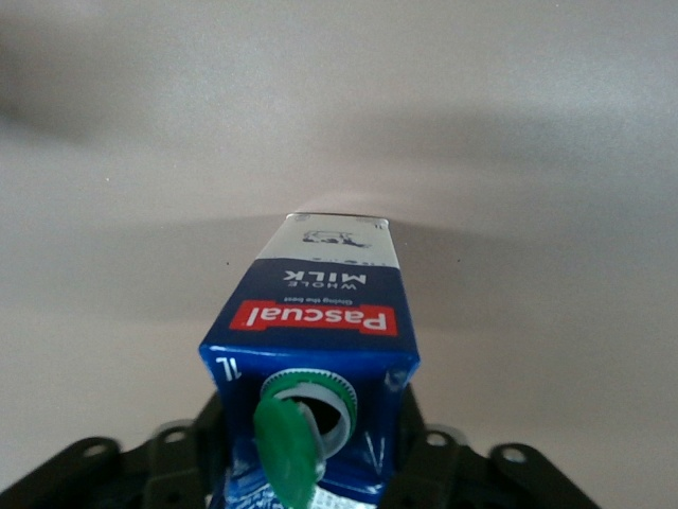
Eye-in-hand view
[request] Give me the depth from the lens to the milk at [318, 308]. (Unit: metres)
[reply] Approximately 0.143 m.
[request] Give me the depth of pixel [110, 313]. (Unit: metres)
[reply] Approximately 0.328 m.
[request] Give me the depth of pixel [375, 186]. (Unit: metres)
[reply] Approximately 0.292 m.
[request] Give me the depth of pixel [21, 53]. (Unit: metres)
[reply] Approximately 0.269 m.
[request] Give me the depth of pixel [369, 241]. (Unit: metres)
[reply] Approximately 0.226 m.
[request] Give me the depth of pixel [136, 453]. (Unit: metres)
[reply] Approximately 0.114 m.
